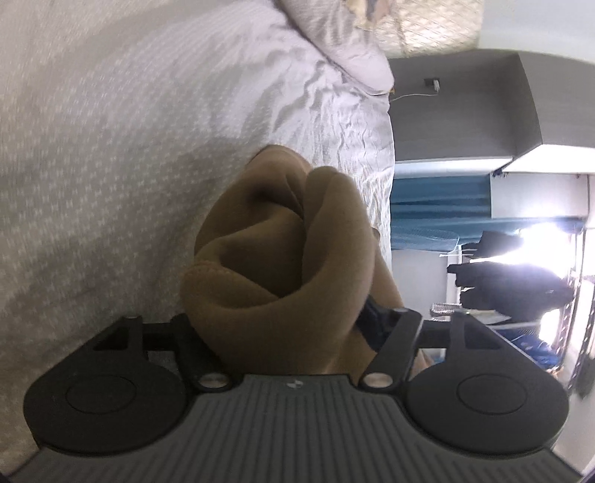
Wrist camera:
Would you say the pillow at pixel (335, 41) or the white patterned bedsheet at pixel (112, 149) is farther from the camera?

The pillow.

